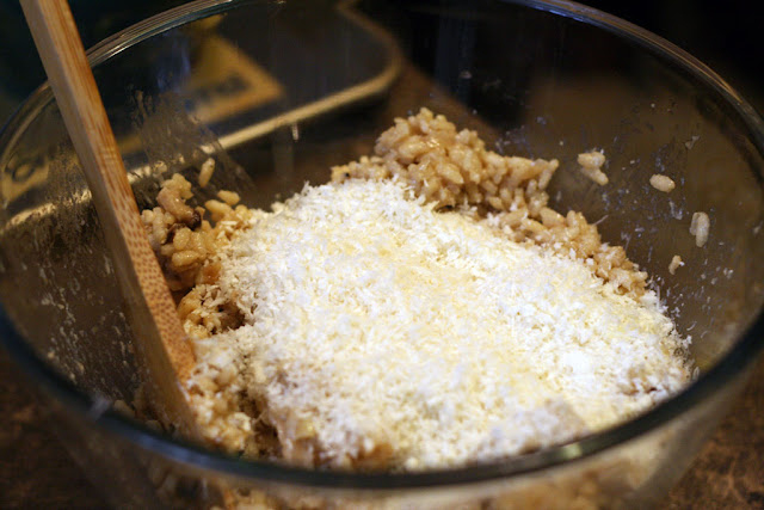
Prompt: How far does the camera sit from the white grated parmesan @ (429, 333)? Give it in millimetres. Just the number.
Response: 273

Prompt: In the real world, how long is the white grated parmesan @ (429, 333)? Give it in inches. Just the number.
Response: 5.1

